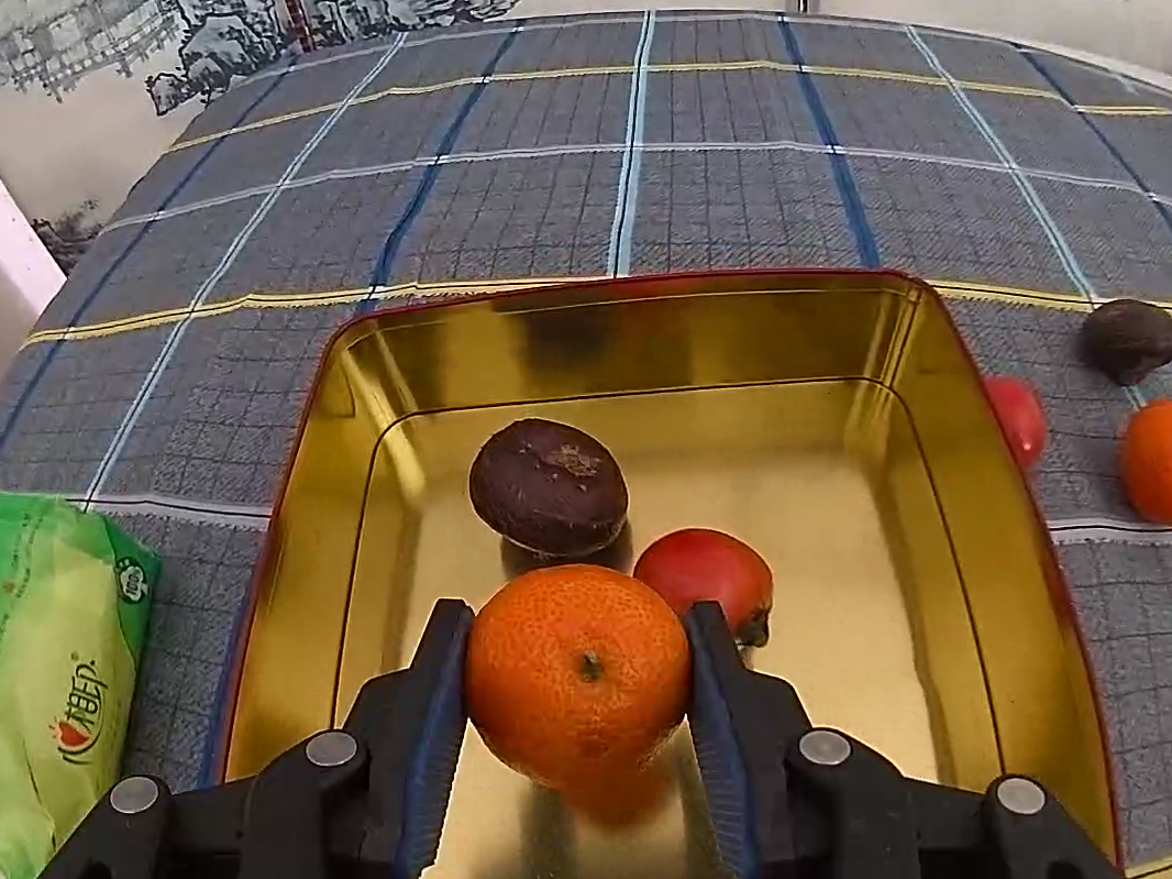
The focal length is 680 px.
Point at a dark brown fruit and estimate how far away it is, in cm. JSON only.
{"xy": [548, 487], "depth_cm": 16.7}
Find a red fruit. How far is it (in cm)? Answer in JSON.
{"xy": [711, 580], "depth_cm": 14.8}
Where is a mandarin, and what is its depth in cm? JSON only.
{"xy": [577, 672], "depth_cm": 9.7}
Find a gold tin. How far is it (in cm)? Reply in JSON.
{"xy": [1003, 470], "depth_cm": 13.7}
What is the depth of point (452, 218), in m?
0.296
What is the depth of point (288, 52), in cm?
55.3
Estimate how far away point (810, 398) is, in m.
0.207
